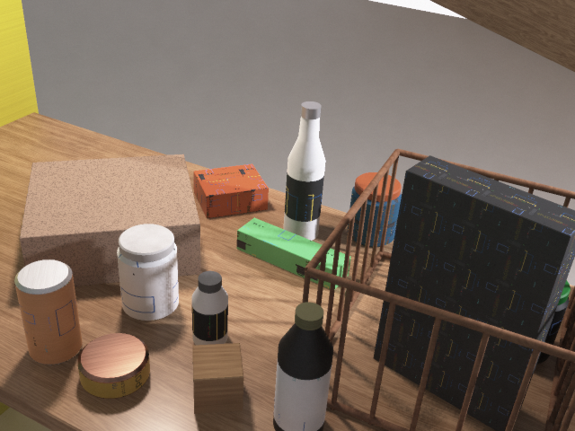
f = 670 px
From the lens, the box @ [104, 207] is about 0.987 m away.
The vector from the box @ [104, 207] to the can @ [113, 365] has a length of 0.276 m.
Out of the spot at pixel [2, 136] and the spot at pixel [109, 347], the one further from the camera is the spot at pixel [2, 136].
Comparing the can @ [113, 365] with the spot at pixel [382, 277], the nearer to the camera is the can @ [113, 365].
